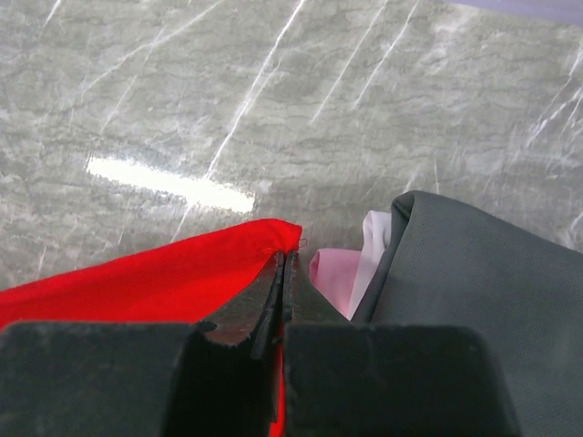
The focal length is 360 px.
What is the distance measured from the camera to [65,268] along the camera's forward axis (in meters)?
0.235

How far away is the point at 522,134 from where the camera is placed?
0.205 meters

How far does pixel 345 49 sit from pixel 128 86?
140 mm

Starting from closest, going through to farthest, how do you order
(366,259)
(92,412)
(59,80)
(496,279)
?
(92,412), (496,279), (366,259), (59,80)

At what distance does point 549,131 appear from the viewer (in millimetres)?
203

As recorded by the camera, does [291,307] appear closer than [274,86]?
Yes

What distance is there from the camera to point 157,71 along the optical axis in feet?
0.748

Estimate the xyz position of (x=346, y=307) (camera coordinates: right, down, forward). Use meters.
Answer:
(0.026, 0.048, 0.192)

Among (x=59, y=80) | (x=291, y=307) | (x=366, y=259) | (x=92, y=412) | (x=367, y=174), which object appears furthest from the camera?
(x=59, y=80)

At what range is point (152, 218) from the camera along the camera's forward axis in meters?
0.228

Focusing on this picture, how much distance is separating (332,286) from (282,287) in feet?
0.301

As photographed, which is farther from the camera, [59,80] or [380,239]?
[59,80]

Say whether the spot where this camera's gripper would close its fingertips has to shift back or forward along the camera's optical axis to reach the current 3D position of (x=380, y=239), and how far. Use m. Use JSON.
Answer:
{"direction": "forward", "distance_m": 0.034}

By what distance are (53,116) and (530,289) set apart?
0.983ft

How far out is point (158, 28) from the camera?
0.228m

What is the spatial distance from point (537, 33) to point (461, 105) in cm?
5.9

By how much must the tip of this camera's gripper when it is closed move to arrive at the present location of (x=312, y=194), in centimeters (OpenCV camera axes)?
(1.4, -3.2, 6.8)

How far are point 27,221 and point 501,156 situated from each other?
0.303 meters

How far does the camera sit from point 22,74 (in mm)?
238

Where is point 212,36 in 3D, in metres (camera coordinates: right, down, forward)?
(-0.054, -0.113, 0.224)

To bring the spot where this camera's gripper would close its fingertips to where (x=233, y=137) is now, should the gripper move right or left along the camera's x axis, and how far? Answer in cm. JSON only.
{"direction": "left", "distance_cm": 3.5}

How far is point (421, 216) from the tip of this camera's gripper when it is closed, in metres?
0.065

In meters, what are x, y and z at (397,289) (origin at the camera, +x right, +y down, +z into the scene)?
(0.045, 0.033, 0.161)

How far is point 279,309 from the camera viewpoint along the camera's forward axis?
0.308ft

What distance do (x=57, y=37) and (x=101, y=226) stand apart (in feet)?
0.424

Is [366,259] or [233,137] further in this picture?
[233,137]

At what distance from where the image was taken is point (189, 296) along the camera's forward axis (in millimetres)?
195
